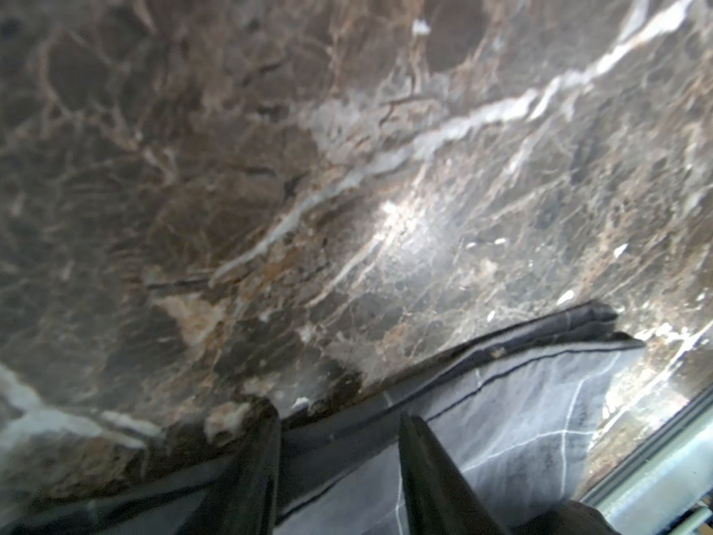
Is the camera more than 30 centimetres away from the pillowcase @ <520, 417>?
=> No.
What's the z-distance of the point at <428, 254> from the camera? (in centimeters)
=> 8.9
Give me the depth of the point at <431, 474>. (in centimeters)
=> 7.2
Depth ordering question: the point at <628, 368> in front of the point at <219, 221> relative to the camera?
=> No.
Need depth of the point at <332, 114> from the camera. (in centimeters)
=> 6.3
